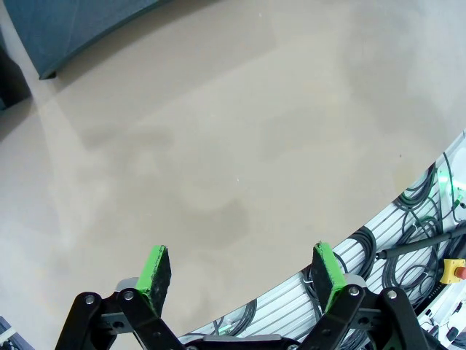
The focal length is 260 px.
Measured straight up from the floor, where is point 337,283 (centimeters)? 17.6 centimetres
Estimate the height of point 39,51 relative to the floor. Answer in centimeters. 6.4 centimetres
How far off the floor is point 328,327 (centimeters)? 19.6 centimetres
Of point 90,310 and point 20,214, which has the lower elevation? Point 20,214
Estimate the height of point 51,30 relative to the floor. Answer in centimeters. 6.6 centimetres
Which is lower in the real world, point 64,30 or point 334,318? Point 64,30
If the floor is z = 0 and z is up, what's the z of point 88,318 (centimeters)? 17.4 centimetres
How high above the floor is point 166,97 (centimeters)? 0.0 centimetres
